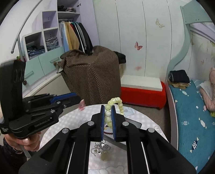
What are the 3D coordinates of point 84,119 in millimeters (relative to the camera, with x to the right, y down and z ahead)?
(-112, 155, 369)

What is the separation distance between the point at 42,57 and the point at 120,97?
117.3cm

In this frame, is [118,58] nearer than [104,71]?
No

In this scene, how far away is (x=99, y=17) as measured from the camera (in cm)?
96.7

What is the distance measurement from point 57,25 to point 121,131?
3.977ft

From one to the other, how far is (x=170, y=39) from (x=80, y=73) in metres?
1.263

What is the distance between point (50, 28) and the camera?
24.12 inches

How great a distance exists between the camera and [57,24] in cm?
67.2

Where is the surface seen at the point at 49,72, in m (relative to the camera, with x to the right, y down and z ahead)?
(-0.656, -0.173, 0.772)

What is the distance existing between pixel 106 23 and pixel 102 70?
34.26 inches

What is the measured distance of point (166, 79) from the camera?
3.510 ft

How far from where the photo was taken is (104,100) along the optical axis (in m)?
0.787

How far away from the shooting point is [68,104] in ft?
0.437

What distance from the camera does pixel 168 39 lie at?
0.776m

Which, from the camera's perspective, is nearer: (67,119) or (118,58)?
(67,119)

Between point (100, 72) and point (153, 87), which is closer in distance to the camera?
point (100, 72)

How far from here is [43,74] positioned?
0.695 m
